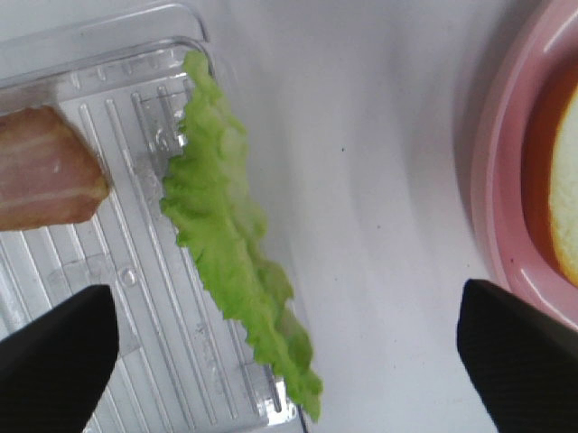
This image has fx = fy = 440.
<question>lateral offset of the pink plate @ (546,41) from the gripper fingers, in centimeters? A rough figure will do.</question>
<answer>11 cm right</answer>
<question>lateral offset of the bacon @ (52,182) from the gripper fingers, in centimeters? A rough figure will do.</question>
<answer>10 cm left</answer>
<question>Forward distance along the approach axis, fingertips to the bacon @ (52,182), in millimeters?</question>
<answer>79 mm</answer>
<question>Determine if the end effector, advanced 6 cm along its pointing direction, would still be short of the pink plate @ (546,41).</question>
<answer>yep</answer>
